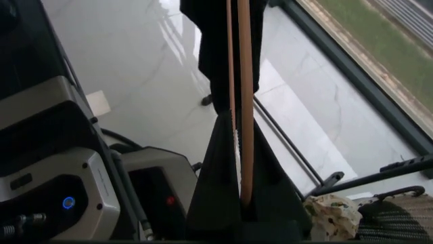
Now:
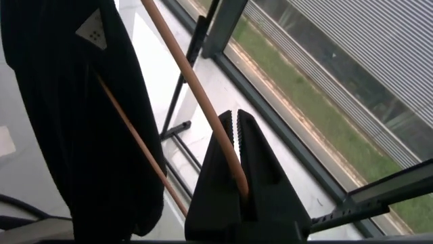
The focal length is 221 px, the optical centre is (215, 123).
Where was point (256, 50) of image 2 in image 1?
out of view
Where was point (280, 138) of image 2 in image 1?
[360, 92]
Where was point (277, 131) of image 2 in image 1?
[354, 86]
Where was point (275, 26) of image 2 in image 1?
out of view
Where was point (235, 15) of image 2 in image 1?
out of view
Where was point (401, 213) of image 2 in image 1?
out of view
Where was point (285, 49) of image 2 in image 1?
out of view
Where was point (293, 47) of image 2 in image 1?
out of view
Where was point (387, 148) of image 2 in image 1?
out of view
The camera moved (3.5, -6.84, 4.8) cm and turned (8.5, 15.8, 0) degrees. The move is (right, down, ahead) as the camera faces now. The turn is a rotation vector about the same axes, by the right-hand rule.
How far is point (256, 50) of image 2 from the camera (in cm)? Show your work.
In image 1: out of view, so can't triangulate
Depth: about 154.9 cm
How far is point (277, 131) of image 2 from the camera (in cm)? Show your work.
In image 1: (354, 86)
Lens distortion: small
Without the rotation = (354, 86) rotated by (-8.5, -15.8, 0) degrees = (279, 122)
Disparity in y = 122 - 131 = -9 px, too small to triangulate
Depth: about 154.7 cm
